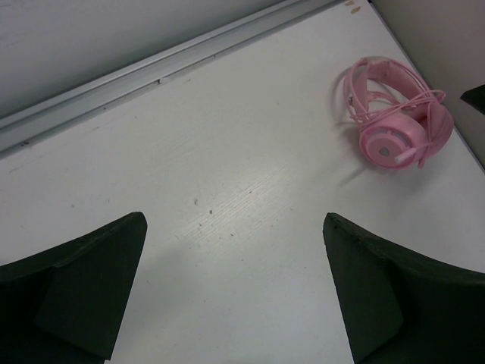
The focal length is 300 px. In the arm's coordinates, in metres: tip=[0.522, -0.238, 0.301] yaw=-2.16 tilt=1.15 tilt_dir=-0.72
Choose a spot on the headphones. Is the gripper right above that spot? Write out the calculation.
Headphones: pixel (403, 134)
Where the gripper would land: (184, 246)
Error right in the image ≈ 0.317 m
Error up in the image ≈ 0.166 m
Image right, in the arm's axes = (cos(yaw), sin(yaw)) = (cos(-2.16), sin(-2.16)) = (-0.556, -0.831)
Image up, in the arm's axes = (-sin(yaw), cos(yaw)) = (0.831, -0.556)
Move = error right * image right + error up * image up = 0.317 * (-0.556, -0.831) + 0.166 * (0.831, -0.556) = (-0.038, -0.356) m
New position = tip + move = (0.522, -0.238) + (-0.038, -0.356) = (0.484, -0.594) m
Length of the move = sqrt((-0.038)^2 + (-0.356)^2) = 0.358 m
Lined up (within 0.02 m)? 0.358 >= 0.02, so no
